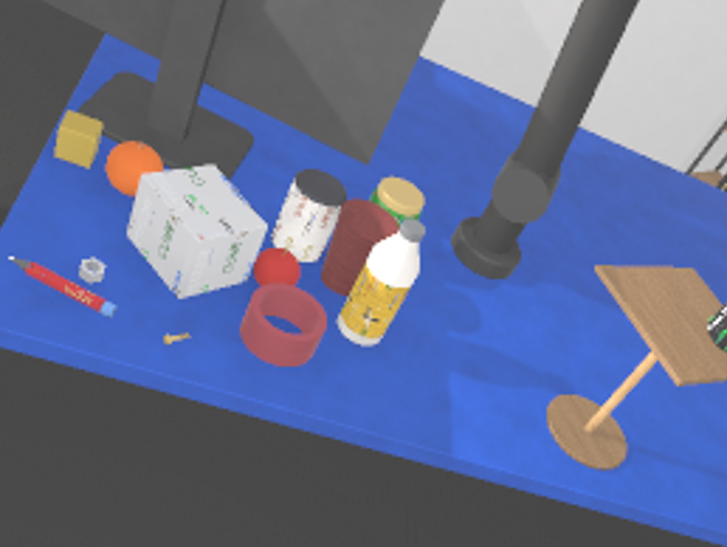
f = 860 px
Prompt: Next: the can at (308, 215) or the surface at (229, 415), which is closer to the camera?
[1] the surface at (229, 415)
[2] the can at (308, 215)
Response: 2

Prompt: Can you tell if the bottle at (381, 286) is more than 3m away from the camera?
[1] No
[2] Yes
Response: 1

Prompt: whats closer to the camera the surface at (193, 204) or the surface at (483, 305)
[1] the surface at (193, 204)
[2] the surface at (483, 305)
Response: 1

